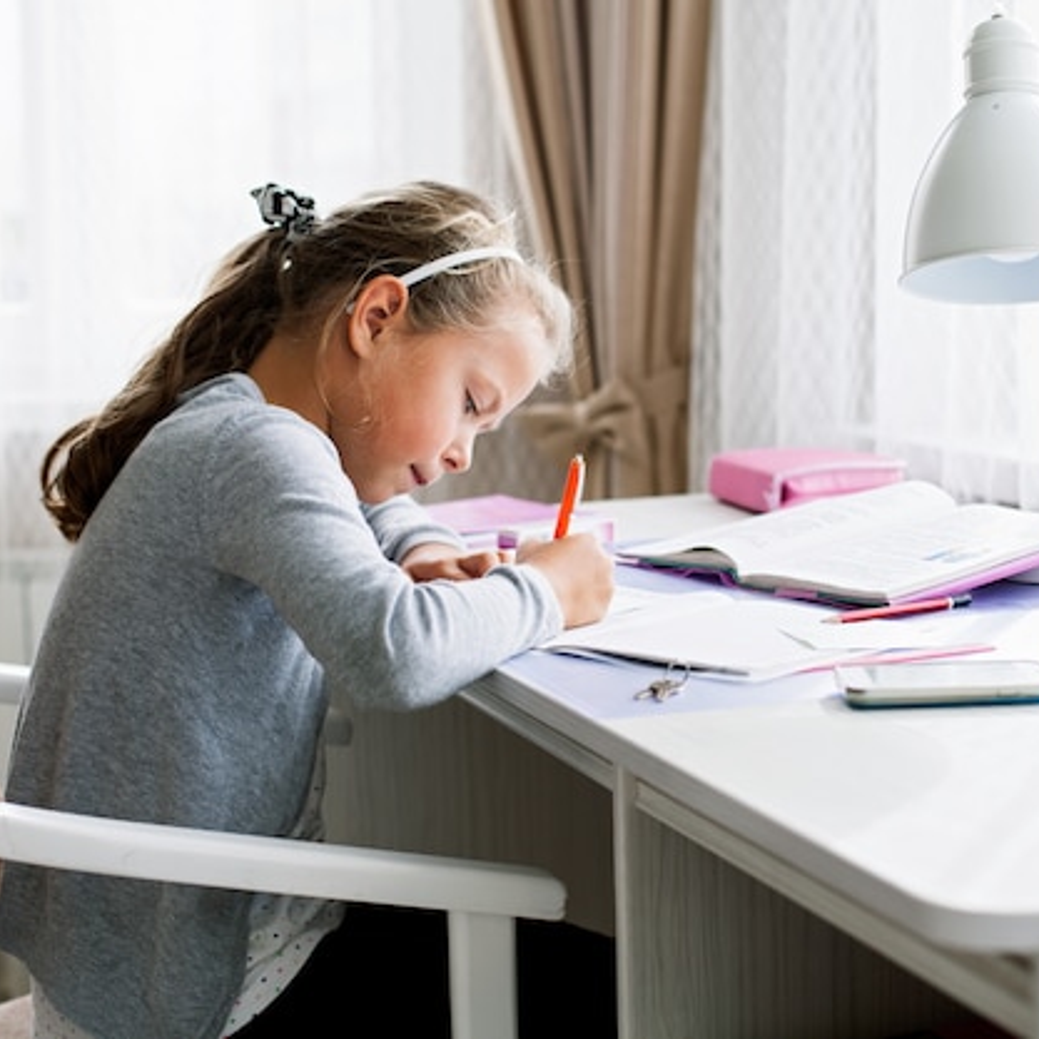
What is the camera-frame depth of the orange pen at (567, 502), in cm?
149.8
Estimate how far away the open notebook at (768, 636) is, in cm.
127.3
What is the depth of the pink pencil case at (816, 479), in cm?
187.8
